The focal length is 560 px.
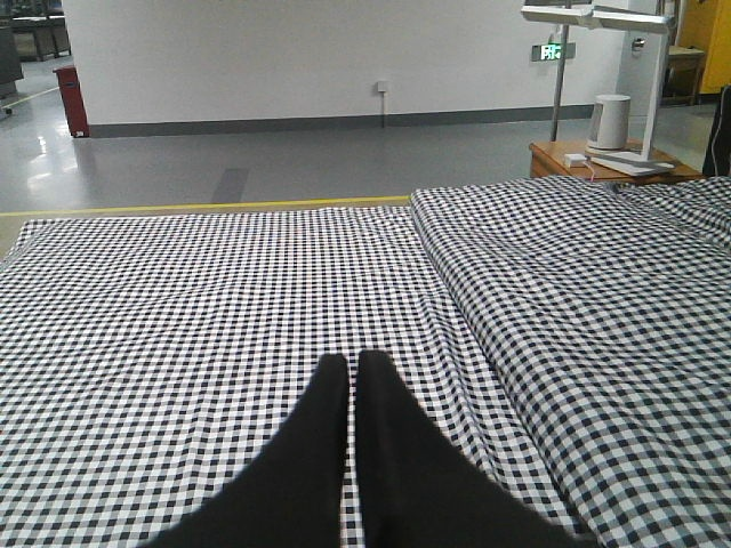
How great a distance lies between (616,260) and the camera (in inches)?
39.88

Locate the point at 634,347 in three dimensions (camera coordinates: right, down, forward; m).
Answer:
(0.385, 0.131, 0.775)

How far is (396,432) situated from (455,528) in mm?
24

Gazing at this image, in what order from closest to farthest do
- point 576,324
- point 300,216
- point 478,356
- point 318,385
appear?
point 318,385, point 576,324, point 478,356, point 300,216

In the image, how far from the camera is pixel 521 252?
1099 millimetres

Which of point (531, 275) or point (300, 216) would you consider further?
point (300, 216)

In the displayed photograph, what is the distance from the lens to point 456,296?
102.7 cm

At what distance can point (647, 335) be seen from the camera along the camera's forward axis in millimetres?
798

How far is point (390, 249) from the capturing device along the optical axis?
126.7cm

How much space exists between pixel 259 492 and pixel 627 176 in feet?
6.070

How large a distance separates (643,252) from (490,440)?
20.52 inches

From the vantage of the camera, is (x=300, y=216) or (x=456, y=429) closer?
(x=456, y=429)

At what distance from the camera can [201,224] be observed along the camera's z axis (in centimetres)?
145.6

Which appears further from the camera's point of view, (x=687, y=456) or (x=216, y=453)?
(x=216, y=453)

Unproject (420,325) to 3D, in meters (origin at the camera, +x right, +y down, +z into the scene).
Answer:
(0.120, 0.129, 0.979)

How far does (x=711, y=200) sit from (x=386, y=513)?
1.525 m

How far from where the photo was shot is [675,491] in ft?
1.768

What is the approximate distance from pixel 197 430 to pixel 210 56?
403.7cm

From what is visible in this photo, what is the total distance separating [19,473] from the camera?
0.699 meters

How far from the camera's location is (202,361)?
2.943ft

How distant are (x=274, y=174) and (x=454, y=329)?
272.8 cm

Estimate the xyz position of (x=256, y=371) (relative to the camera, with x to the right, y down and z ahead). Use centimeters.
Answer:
(-14.6, 18.5, 87.0)

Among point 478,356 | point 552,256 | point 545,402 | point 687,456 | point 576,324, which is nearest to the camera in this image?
point 687,456
